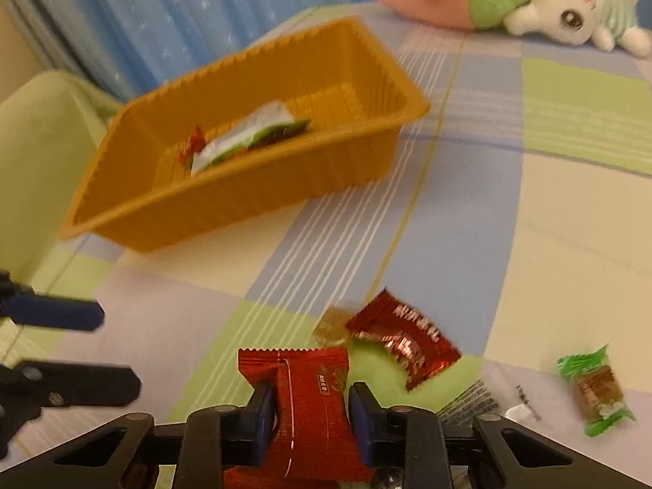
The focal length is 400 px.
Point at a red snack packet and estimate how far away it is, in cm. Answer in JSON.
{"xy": [412, 339], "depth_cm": 18.9}
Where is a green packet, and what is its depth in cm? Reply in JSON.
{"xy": [588, 373], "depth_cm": 14.9}
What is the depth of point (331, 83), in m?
0.369
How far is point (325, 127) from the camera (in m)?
0.335
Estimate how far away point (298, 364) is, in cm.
14.3
